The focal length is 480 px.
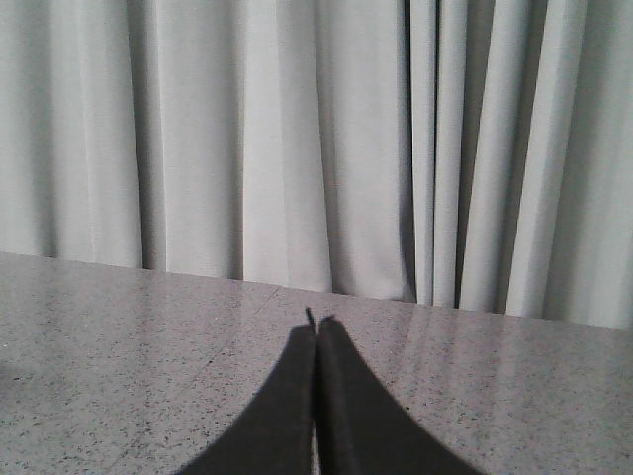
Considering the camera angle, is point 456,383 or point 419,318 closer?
point 456,383

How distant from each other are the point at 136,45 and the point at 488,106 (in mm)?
486

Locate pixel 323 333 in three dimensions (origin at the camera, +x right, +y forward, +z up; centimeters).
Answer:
(0.1, 10.5, -2.3)

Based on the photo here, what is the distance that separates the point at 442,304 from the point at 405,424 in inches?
23.53

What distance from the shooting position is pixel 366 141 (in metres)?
0.65

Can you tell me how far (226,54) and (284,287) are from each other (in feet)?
1.08

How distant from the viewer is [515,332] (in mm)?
557

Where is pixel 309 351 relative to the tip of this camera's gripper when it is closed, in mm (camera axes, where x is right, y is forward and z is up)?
(-3, -21, 7)

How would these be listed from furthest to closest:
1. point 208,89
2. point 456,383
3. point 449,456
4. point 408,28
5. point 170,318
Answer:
1. point 208,89
2. point 408,28
3. point 170,318
4. point 456,383
5. point 449,456

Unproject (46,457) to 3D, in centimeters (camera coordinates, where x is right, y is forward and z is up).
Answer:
(-17.5, 31.2, -14.7)

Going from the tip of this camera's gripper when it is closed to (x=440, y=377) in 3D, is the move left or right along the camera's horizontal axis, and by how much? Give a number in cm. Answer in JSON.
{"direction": "right", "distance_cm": 11.0}

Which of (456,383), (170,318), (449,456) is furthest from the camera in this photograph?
(170,318)

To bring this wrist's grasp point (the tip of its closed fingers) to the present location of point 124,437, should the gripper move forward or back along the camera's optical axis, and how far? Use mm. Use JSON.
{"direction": "forward", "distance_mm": 218}

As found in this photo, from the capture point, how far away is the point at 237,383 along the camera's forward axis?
415mm

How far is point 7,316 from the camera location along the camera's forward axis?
1.724 feet

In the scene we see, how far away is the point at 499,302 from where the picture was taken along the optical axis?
639 millimetres

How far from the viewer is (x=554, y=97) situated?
0.56 m

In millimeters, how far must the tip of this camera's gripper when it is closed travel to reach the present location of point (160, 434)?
275

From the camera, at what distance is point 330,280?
0.68 m

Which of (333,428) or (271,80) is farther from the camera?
(271,80)

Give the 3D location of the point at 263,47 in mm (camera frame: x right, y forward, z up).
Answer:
(-73, 627, 232)

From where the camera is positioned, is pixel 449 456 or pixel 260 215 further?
pixel 260 215

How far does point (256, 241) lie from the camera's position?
2.255 feet

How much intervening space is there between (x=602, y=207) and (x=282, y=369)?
1.997ft

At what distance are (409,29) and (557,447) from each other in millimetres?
480

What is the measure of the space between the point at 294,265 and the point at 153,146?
0.884ft

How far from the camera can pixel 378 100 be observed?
635 millimetres
